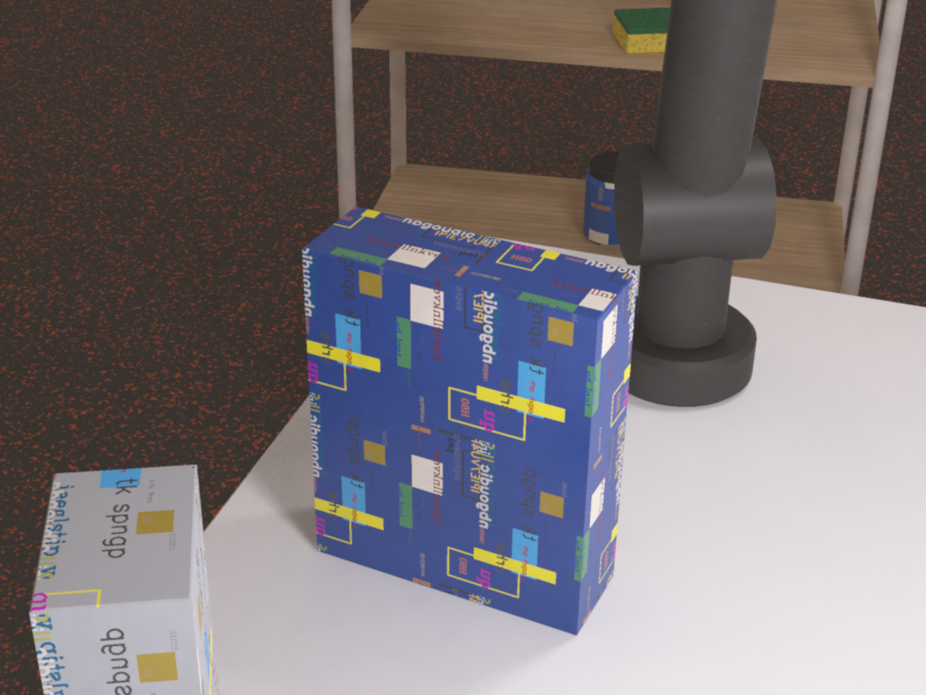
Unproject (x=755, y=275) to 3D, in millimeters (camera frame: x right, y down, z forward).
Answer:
(355, -88, 1834)

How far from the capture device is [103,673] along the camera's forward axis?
24.38 inches

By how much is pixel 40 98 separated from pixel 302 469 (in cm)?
231.9

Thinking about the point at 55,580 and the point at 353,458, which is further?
the point at 353,458

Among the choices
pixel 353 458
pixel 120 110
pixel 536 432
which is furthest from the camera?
pixel 120 110

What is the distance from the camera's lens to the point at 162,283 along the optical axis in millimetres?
2401

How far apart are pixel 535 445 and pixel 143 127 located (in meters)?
2.320

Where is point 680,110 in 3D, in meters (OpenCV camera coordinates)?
(0.131, -0.144, 0.913)

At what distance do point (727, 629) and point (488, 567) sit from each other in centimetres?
13.4

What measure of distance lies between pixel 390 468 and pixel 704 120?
11.39 inches

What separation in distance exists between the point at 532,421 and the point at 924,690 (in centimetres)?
24.9

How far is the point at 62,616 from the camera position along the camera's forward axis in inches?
23.67

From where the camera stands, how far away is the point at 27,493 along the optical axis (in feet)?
6.323

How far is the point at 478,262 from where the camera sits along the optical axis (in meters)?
0.760

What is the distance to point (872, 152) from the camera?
5.467 ft

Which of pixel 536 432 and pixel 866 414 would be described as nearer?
pixel 536 432

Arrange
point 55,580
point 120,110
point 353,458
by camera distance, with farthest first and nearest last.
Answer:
point 120,110 > point 353,458 > point 55,580

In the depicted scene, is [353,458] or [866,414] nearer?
[353,458]

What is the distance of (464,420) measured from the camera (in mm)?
777

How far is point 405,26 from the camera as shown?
1.755 metres

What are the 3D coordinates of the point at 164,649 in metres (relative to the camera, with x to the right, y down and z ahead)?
(-0.122, 0.123, 0.617)

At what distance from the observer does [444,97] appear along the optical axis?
10.115ft
